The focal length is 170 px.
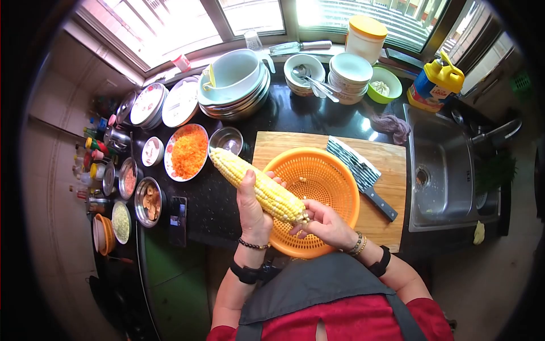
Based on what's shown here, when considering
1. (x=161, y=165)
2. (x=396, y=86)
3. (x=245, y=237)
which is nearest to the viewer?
(x=245, y=237)

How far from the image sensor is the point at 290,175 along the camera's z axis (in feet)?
1.43

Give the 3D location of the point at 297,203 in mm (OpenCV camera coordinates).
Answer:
(26, 43, 296)

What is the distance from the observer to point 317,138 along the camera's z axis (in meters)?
0.45

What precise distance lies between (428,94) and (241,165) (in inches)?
23.00

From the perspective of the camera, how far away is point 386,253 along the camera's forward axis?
267mm

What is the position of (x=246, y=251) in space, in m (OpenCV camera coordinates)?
(-0.061, 0.125, 0.275)

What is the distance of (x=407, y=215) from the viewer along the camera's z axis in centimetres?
40.7

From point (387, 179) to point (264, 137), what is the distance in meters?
0.36

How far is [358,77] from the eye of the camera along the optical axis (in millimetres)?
345

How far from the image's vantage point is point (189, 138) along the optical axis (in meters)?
0.48

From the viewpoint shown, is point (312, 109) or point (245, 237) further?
point (312, 109)

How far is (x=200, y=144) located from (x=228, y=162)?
0.890 feet

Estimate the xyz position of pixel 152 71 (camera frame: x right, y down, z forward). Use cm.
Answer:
(-57.0, -47.2, 49.4)

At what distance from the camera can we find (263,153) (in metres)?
0.47

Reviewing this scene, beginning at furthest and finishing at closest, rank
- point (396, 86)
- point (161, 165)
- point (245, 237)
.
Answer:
point (161, 165) → point (396, 86) → point (245, 237)

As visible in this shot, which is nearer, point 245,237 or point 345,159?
point 245,237

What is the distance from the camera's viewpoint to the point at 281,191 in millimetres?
294

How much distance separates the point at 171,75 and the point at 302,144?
1.920ft

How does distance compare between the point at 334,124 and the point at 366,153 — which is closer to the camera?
the point at 366,153

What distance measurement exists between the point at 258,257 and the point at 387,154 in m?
0.42

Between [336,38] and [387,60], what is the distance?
0.576 feet

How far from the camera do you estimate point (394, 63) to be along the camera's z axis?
371mm
